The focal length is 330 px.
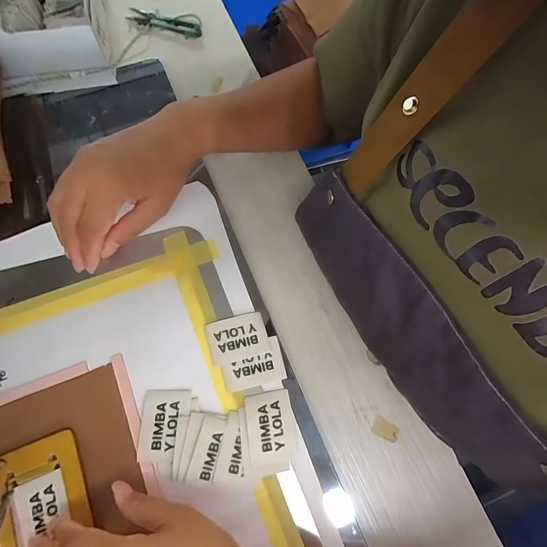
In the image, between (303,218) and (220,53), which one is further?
(220,53)

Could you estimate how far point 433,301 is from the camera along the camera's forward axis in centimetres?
22.2

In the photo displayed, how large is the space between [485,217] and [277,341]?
20.5cm

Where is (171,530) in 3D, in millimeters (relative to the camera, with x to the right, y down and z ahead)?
(-73, 182, 234)

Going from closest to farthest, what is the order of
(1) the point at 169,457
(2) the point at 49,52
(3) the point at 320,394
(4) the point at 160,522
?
(4) the point at 160,522 < (1) the point at 169,457 < (3) the point at 320,394 < (2) the point at 49,52

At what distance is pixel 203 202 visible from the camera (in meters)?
0.358

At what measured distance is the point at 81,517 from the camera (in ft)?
0.851

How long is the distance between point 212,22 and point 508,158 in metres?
0.459

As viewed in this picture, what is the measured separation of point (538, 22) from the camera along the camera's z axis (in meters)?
0.160

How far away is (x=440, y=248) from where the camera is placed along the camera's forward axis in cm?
20.3

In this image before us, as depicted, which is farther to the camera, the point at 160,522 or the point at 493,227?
the point at 160,522

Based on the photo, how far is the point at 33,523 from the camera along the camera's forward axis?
0.875 feet

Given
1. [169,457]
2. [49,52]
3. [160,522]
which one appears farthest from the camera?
[49,52]

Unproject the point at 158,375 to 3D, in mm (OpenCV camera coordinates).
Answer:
(-108, 96, 310)

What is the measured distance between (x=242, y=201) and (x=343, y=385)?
0.227 m

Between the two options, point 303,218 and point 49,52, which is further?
point 49,52

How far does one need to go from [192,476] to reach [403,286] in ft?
0.753

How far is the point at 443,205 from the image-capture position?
19.4 cm

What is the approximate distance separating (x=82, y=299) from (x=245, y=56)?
36.5cm

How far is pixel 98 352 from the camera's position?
1.018ft

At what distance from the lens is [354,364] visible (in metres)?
0.338

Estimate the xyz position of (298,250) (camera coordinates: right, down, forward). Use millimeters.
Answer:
(28, -25, 372)

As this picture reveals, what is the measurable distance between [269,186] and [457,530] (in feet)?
1.278
